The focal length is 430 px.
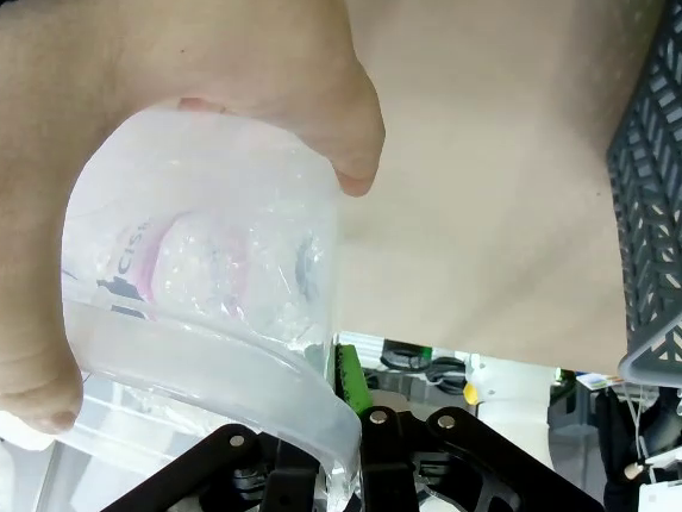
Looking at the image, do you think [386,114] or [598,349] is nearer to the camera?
[386,114]

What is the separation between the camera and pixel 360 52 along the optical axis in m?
0.20

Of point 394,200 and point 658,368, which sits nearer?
point 658,368

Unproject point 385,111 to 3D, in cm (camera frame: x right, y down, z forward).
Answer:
(2.4, -7.8, 22.3)

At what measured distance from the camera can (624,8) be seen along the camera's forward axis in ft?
0.46

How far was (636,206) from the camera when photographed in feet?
0.56

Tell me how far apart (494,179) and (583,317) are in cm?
19.9

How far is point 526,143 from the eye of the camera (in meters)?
0.22

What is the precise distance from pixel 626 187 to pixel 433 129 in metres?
0.11

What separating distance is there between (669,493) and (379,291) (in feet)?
5.08

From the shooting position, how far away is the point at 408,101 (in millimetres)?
215

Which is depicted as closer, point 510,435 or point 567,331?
point 567,331

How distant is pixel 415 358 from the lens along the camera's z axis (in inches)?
25.47

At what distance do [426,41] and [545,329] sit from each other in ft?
1.01

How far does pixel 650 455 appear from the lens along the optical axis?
49.95 inches

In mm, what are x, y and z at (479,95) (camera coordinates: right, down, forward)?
(71, -82, 203)

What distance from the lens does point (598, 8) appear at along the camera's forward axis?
0.14 m
